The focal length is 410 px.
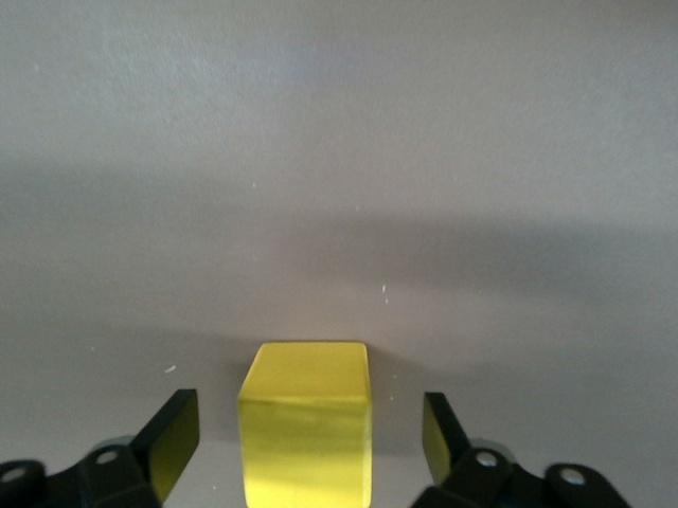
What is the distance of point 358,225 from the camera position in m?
0.18

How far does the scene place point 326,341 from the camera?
0.641 ft

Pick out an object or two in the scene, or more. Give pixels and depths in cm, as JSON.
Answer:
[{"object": "yellow block", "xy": [306, 423], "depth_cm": 14.8}]

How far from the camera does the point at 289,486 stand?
0.15 meters

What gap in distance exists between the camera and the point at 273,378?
0.16 m

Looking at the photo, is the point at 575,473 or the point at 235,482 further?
the point at 235,482

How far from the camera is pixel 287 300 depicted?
0.626 ft

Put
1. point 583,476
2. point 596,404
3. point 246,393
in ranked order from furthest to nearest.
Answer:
point 596,404, point 246,393, point 583,476

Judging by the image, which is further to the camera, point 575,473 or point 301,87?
point 301,87

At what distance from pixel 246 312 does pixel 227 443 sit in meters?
0.07

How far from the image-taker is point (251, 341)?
7.73 inches

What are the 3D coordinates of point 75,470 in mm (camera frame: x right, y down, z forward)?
(-71, 58, 109)

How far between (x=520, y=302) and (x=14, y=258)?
0.24 metres

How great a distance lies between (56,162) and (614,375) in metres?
0.27

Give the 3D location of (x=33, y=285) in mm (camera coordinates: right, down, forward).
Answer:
(-147, 14, 194)

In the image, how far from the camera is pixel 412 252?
0.18 metres

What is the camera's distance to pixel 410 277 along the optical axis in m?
0.19

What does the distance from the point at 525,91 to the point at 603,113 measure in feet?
0.11
